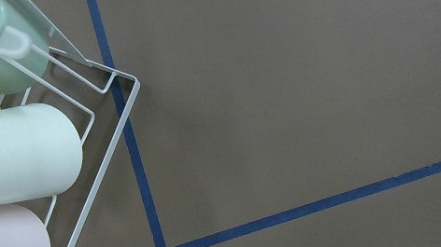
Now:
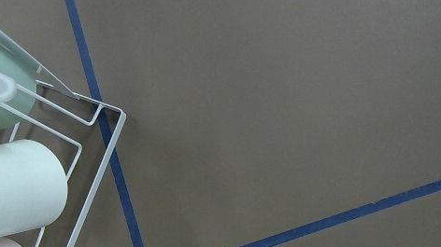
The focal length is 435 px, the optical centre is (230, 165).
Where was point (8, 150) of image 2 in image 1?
[22, 112]
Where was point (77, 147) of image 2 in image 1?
[89, 115]
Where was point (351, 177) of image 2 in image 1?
[373, 150]
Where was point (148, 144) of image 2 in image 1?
[162, 114]
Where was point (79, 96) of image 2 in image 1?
[92, 63]
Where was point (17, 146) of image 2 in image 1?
[30, 109]
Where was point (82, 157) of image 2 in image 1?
[95, 125]
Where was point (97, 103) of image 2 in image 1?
[111, 71]
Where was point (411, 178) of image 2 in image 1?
[435, 152]
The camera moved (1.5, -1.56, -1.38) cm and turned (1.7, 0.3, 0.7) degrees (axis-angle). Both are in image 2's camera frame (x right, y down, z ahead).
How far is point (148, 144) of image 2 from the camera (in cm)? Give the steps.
In image 1: (162, 114)
Lens distortion: small
With the camera's turn undone = (162, 114) rotated by (-1.7, -0.3, -0.7) degrees = (159, 128)
Disparity in y = 128 - 144 = -16 px
Pixels from centre = 128 - 165 = -37 px
Depth = (focal length · move down - pixels from centre · move ahead) / disparity = (435 · (-1.56) - (-37) · (-1.38)) / (-16) = (-678.6 - 51.06) / (-16) = -729.66 / (-16) = 45.6 cm
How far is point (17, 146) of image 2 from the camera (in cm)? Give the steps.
In image 1: (30, 109)
Lens distortion: small
With the camera's turn undone = (30, 109) rotated by (-1.7, -0.3, -0.7) degrees = (27, 124)
Disparity in y = 124 - 146 = -22 px
Pixels from centre = 124 - 165 = -41 px
Depth = (focal length · move down - pixels from centre · move ahead) / disparity = (435 · (-1.56) - (-41) · (-1.38)) / (-22) = (-678.6 - 56.58) / (-22) = -735.18 / (-22) = 33.4 cm
